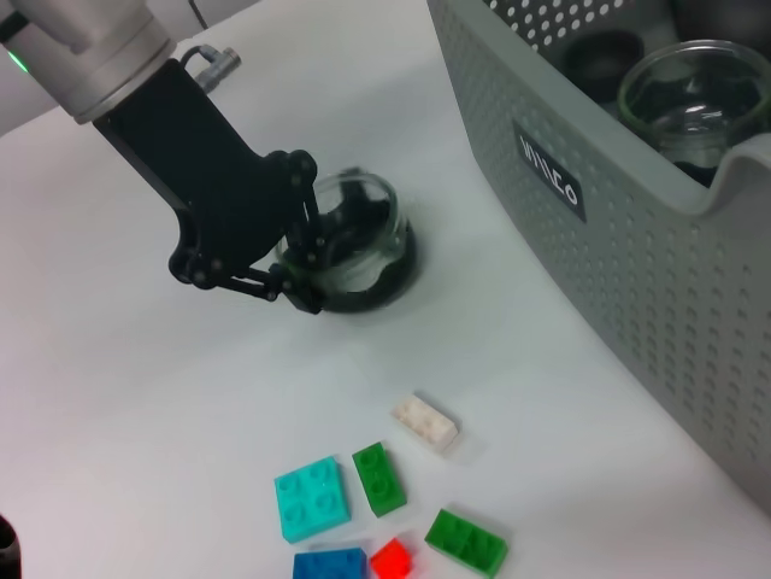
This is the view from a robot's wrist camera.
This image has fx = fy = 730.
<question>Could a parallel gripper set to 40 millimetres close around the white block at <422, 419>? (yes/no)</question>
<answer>yes</answer>
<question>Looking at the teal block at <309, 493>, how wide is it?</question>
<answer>The teal block at <309, 493> has a width of 32 millimetres.</answer>
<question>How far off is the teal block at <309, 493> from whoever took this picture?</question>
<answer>The camera is separated from the teal block at <309, 493> by 350 millimetres.</answer>
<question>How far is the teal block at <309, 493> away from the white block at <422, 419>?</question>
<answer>Measured in 3D, the distance from the teal block at <309, 493> to the white block at <422, 419> is 65 millimetres.</answer>
